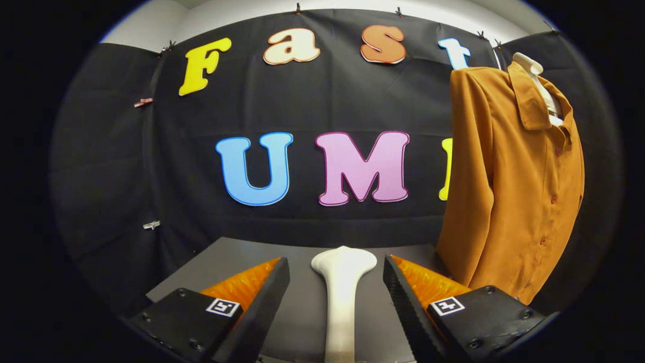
far object the white garment steamer at (343, 298) vs the surface at (303, 80): the surface at (303, 80)
the surface at (413, 198) to the surface at (190, 223) straight line: 108.4 cm
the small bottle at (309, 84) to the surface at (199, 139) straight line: no small bottle in this image
